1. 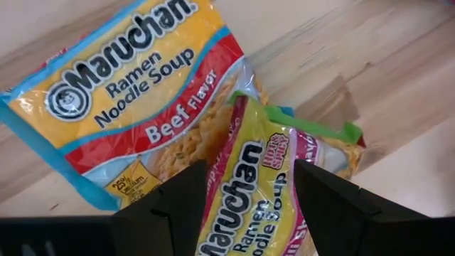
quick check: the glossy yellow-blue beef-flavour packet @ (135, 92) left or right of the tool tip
left
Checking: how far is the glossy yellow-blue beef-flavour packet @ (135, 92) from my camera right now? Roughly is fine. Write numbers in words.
thirteen centimetres
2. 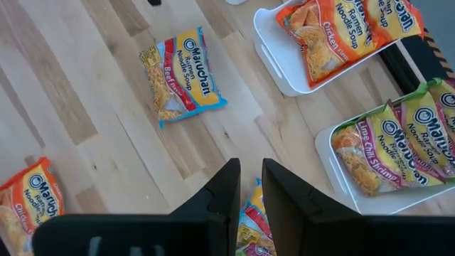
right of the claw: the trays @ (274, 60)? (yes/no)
yes
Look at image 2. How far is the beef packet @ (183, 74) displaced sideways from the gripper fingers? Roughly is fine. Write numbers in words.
eight centimetres left
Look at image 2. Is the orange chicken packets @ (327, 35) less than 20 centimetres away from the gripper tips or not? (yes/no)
no
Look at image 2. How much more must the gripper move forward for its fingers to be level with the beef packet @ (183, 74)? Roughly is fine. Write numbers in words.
twenty-seven centimetres
